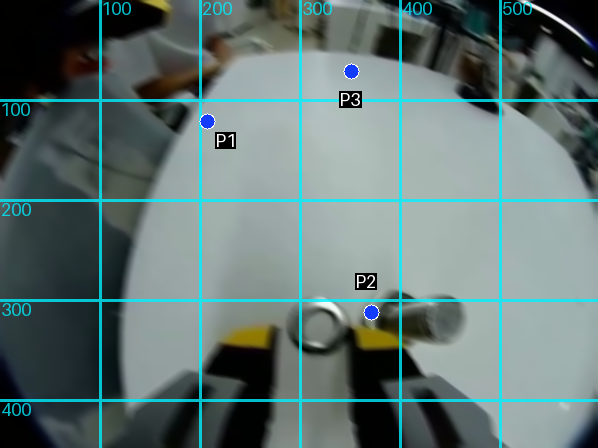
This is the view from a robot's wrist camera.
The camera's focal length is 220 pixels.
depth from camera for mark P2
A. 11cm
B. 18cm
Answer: A
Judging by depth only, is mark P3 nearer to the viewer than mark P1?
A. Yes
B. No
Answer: B
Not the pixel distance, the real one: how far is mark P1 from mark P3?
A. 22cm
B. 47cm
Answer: A
